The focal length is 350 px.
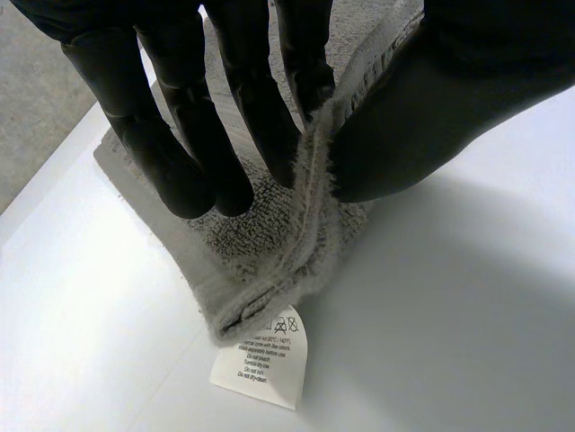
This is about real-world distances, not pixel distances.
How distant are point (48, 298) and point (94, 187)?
0.375 feet

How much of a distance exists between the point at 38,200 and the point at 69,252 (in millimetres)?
216

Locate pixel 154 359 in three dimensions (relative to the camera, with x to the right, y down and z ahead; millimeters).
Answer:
(-64, 68, 170)

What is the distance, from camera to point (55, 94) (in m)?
0.537

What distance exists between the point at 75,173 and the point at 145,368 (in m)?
0.325

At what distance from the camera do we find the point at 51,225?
0.360m

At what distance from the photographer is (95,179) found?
0.351 m

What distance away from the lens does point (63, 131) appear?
0.558 metres

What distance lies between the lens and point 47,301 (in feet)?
0.893

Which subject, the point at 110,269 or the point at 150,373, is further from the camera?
the point at 110,269

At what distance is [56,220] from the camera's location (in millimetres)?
359

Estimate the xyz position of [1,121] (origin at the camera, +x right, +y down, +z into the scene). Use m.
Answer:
(-0.419, -0.142, 0.510)

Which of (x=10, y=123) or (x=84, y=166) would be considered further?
(x=10, y=123)

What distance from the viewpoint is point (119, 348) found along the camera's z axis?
0.620ft

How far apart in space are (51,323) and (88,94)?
17.42 inches

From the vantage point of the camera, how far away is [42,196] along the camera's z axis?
44.3 centimetres

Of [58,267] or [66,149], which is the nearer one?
[58,267]
